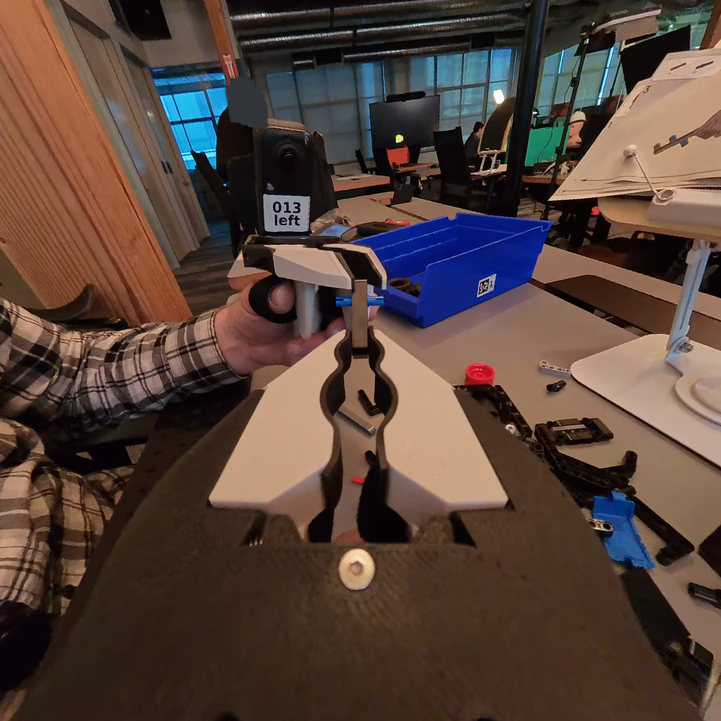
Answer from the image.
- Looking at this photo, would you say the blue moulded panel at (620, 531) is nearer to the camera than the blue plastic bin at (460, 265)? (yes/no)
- yes
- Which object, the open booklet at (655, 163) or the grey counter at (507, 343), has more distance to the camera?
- My answer is the grey counter.
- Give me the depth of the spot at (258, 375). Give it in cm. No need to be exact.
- 42 cm.
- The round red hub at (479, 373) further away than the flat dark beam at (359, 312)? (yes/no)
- yes
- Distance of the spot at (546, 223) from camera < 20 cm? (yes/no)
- no
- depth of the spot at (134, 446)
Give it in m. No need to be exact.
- Close to 0.42 m.
